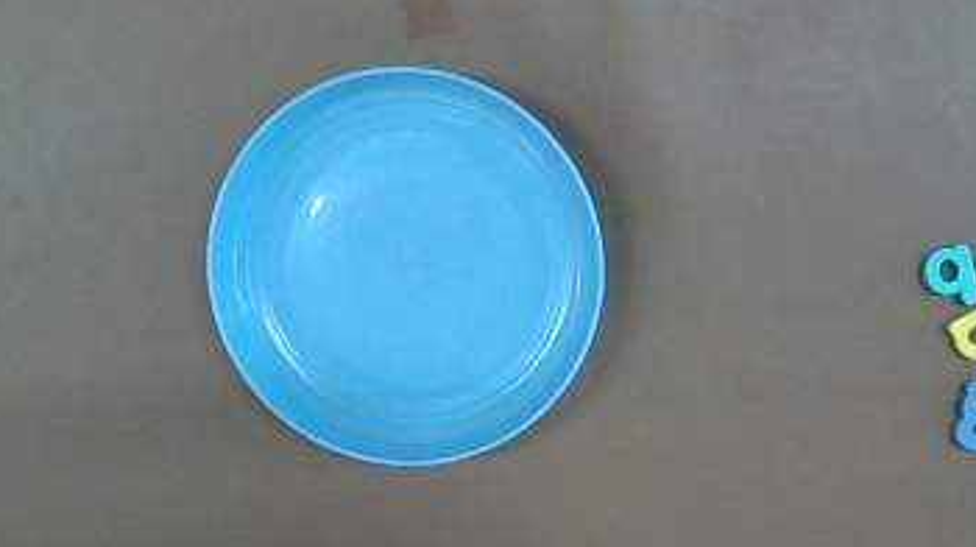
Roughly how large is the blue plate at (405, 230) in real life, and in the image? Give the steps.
Actual span ~ 19.8 cm
Opposite edges: (405, 68), (405, 464)
Apparent span = 464 - 68 = 396 px
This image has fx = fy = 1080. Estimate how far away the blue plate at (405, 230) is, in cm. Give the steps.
Depth = focal length * actual span / apparent span = 1080 * 19.8 / 396 = 54.0 cm
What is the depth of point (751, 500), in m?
0.575
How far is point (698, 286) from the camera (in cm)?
55.8
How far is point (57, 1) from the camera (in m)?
0.542
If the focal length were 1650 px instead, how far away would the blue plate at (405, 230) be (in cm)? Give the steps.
Depth = focal length * actual span / apparent span = 1650 * 19.8 / 396 = 82.5 cm
